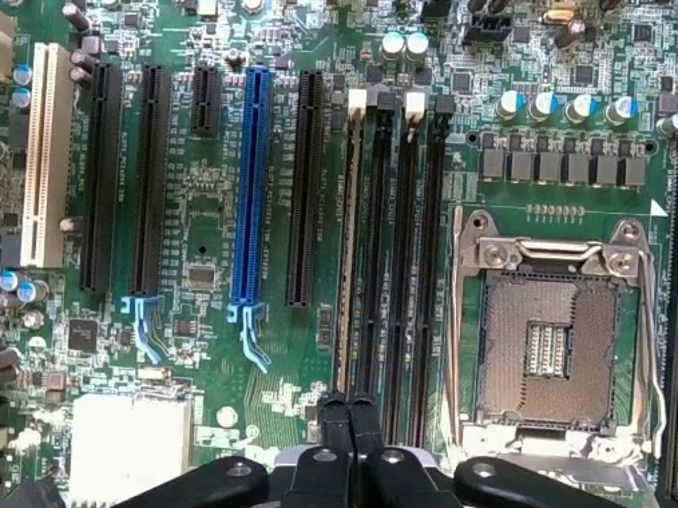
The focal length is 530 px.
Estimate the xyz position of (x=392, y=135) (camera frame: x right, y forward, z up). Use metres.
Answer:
(0.020, 0.204, 0.045)

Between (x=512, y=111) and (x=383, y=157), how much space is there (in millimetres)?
50

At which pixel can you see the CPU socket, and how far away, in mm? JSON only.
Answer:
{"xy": [543, 342], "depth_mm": 203}

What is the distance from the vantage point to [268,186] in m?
0.207

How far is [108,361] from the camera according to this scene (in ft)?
0.673

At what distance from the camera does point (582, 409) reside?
0.201 meters

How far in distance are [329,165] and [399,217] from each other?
1.33 inches

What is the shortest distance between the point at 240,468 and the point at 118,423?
0.119 metres

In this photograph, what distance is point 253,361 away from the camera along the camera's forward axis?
20.5 cm

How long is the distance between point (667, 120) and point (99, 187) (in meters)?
0.216

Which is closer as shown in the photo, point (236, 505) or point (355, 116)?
point (236, 505)

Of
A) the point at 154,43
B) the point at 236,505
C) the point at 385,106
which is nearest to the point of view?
the point at 236,505

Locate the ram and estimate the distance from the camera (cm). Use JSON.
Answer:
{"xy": [349, 247], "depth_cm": 20.3}

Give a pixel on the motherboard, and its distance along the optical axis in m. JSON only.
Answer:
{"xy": [199, 207], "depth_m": 0.207}

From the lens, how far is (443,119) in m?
0.191

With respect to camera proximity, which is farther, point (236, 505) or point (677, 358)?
point (677, 358)

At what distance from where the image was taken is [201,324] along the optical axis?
0.205m

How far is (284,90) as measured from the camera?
208 millimetres

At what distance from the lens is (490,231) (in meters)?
0.204

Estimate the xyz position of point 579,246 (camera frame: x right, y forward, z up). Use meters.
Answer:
(0.090, 0.203, 0.003)
